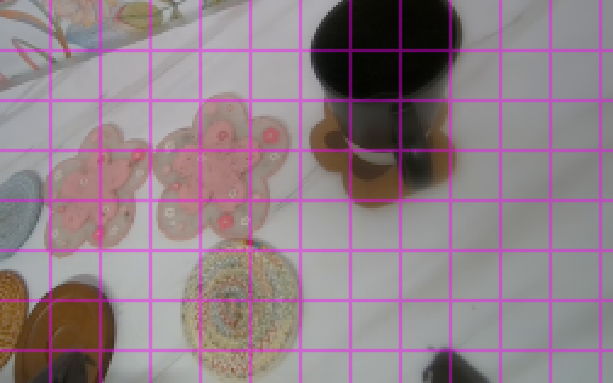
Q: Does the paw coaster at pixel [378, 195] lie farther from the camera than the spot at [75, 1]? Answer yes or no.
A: No.
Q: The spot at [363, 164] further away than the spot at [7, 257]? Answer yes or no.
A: No.
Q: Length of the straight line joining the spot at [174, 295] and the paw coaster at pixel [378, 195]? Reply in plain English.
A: About 19.8 cm, straight-line.
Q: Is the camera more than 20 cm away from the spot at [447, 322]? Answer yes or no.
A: Yes.
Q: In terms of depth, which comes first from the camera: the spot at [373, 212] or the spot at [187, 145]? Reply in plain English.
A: The closer one is the spot at [373, 212].
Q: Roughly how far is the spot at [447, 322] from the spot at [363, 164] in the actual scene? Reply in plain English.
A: roughly 12.5 cm
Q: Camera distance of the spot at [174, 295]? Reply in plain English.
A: Looks like 31.1 cm.
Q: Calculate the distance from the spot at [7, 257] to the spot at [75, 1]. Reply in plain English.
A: Estimated: 33.5 cm.
